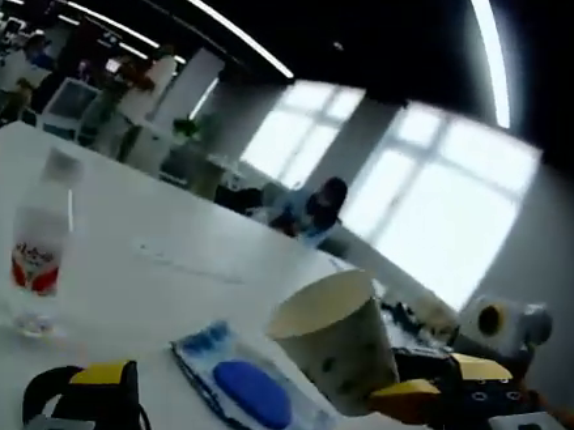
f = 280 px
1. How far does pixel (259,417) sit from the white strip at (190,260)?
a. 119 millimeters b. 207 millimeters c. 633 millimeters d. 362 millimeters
d
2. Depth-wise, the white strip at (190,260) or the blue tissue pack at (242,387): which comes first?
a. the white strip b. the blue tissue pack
b
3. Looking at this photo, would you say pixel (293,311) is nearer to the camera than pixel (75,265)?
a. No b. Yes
b
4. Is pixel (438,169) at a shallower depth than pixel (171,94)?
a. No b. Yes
b
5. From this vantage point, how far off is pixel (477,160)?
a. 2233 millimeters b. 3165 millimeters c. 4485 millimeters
a
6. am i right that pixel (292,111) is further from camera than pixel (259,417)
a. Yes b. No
a
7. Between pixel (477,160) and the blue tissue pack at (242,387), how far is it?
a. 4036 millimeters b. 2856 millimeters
b
